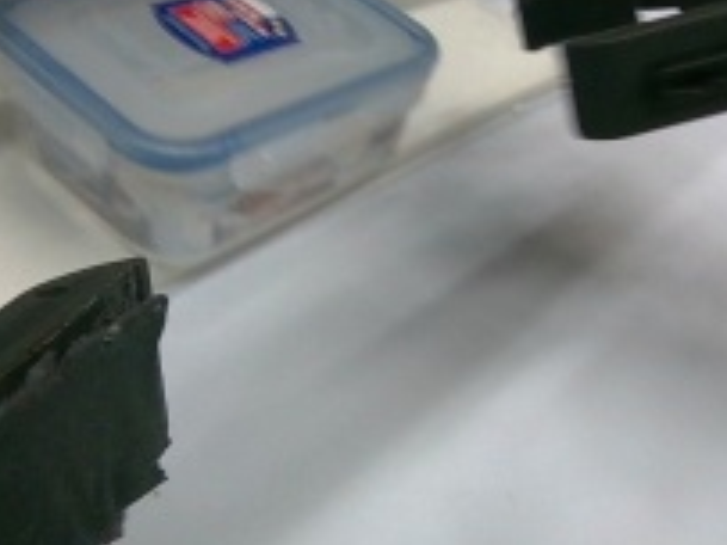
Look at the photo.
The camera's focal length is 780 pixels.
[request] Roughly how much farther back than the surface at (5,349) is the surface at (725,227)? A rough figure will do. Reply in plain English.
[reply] Subtracting the depth of the surface at (5,349) from that of the surface at (725,227) gives 27 centimeters.
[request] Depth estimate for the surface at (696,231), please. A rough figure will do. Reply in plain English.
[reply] The surface at (696,231) has a depth from the camera of 33 centimeters.
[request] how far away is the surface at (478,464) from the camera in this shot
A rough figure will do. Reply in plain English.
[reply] The surface at (478,464) appears at a camera distance of 23 centimeters.
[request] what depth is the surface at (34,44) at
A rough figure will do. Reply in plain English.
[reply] From where the picture was taken, the surface at (34,44) is about 23 centimeters away.
